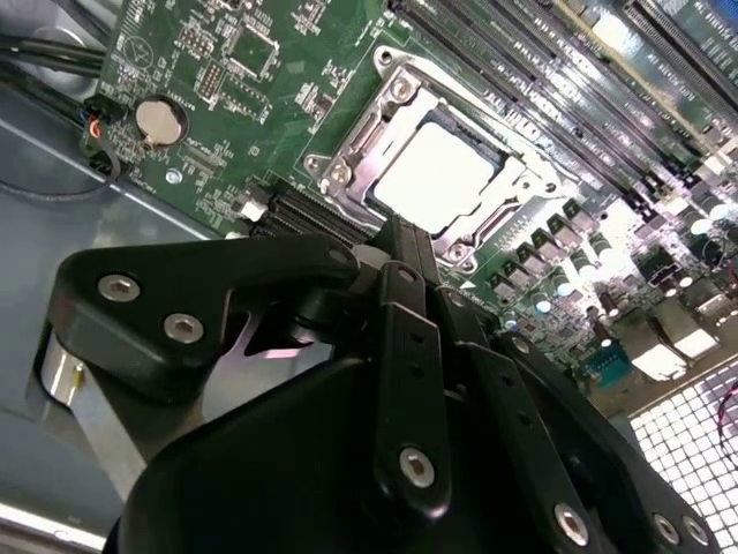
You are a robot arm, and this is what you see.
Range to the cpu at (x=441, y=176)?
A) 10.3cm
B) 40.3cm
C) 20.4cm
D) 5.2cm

C)

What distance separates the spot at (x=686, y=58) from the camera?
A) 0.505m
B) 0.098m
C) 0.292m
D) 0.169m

D)

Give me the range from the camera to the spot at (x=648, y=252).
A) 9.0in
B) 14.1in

A)

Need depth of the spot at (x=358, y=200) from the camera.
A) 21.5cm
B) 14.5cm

A)

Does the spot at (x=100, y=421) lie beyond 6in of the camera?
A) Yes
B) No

B)

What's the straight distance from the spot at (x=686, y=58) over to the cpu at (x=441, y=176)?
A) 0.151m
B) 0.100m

B)

